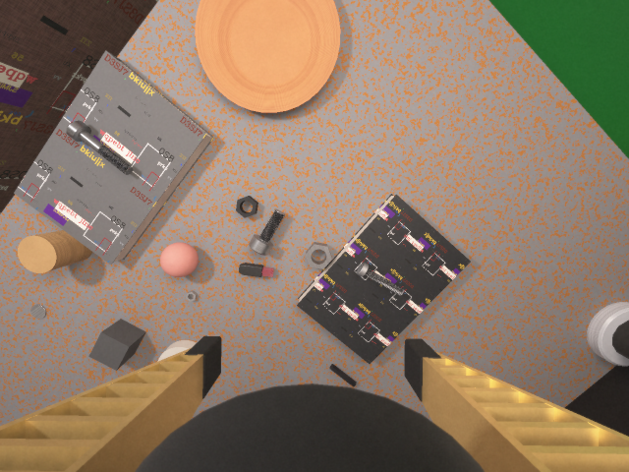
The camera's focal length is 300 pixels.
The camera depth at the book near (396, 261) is 15.4 inches.
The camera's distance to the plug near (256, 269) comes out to 16.1 inches.
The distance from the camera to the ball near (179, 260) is 14.8 inches.
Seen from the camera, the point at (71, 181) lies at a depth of 14.8 inches.
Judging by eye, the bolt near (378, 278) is 15.0 inches from the camera.
